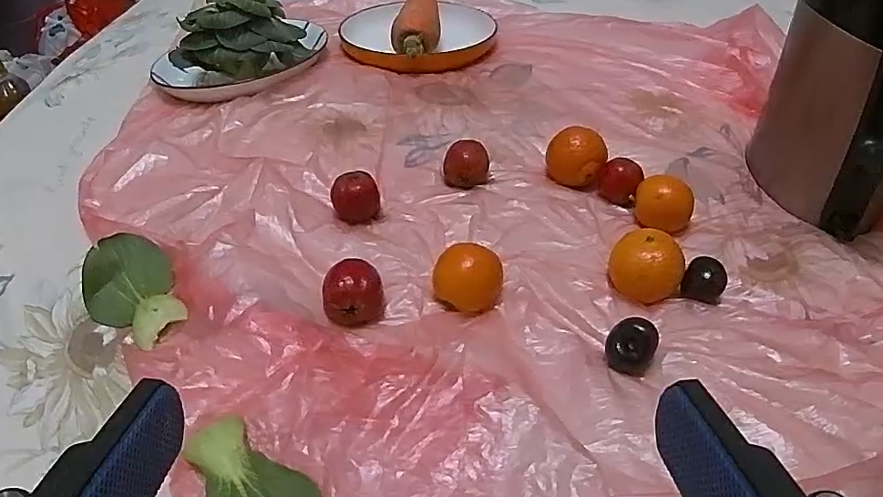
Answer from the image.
<question>Give me the width of the small red fruit at 354,296, please. Reply in plain English.</question>
<answer>It's about 3 centimeters across.</answer>
<question>I need the actual distance from the carrot at 419,25 to the orange dish at 469,33, not the on-screen one. Reply in plain English.</question>
<answer>My estimate is 8 centimeters.</answer>
